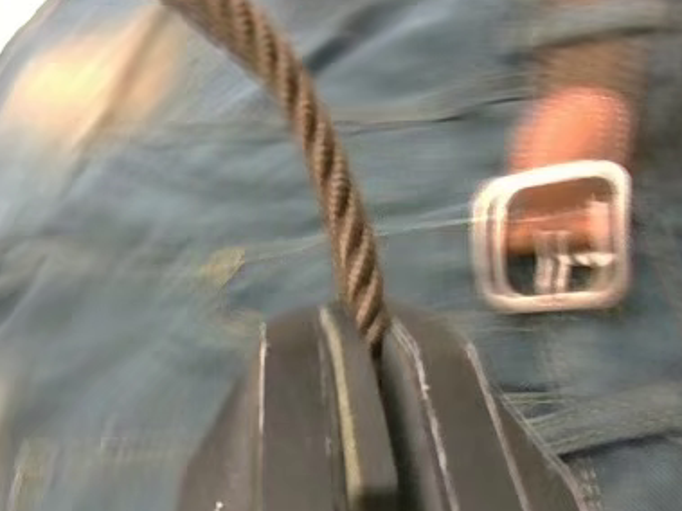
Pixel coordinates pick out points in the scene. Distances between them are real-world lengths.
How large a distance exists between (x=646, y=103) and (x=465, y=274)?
79 millimetres

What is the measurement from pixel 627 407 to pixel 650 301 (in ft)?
0.10

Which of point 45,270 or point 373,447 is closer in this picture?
point 373,447

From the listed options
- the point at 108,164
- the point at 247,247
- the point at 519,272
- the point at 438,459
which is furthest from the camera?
the point at 108,164

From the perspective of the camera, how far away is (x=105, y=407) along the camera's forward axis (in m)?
0.28

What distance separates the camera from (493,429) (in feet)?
0.22

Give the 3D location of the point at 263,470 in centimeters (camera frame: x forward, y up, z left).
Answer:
(6.0, -1.9, 0.7)

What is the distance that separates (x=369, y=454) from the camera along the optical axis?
6.3cm

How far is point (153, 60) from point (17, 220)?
0.385ft

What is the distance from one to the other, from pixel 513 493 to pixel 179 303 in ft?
0.81

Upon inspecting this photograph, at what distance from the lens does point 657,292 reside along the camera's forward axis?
0.20 metres

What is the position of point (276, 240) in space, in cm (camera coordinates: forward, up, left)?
(28.7, 0.6, 2.7)

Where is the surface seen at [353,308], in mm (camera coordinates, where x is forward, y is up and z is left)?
(82, -6, -1)

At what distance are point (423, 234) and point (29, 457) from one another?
0.609 ft

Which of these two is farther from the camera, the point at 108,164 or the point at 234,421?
the point at 108,164

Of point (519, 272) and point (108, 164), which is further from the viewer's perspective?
point (108, 164)

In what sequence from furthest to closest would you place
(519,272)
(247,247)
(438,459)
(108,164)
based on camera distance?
1. (108,164)
2. (247,247)
3. (519,272)
4. (438,459)

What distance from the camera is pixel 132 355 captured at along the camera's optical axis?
288mm

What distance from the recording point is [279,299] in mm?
269

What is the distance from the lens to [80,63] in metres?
0.44

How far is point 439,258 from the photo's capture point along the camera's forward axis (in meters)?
0.24

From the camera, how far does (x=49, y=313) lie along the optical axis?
1.056ft

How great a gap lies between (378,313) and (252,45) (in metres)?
0.03
